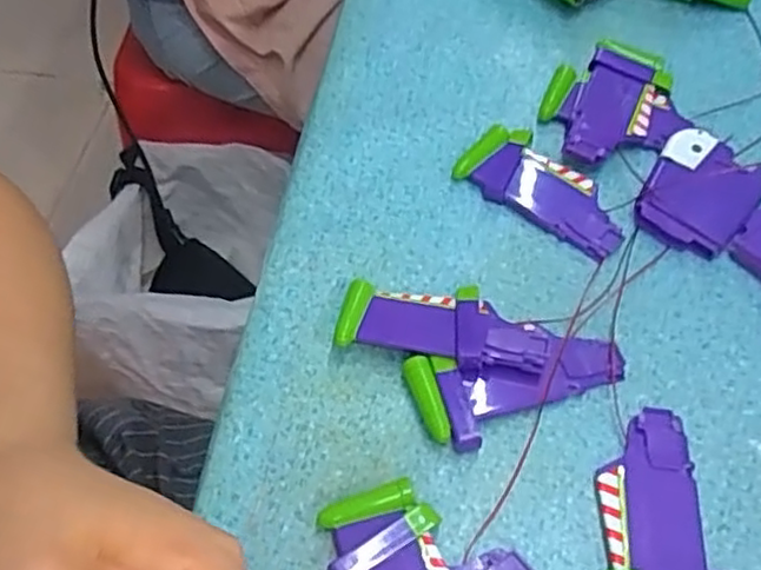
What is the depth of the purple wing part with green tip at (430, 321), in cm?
33.0
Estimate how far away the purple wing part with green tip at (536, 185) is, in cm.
37.7
